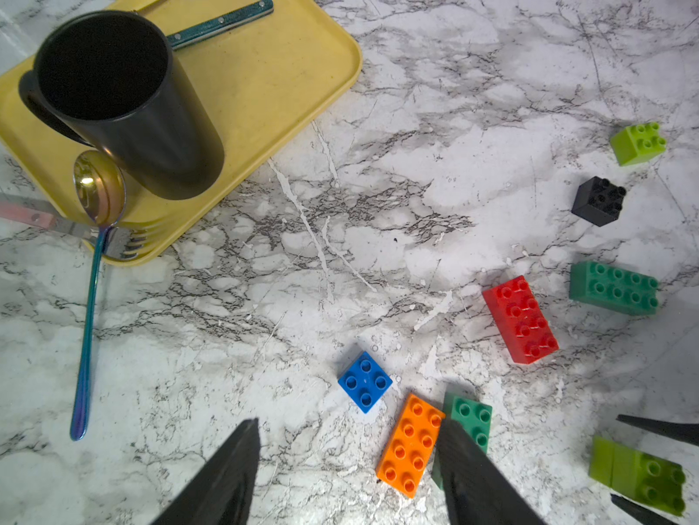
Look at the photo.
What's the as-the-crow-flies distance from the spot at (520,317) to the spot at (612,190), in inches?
About 6.0 in.
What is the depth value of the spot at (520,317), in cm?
About 24.2 cm.
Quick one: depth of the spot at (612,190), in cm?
About 27.8 cm.
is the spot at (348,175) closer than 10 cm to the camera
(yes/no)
No.
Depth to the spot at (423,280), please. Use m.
About 0.261 m.
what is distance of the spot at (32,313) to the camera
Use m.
About 0.229 m.
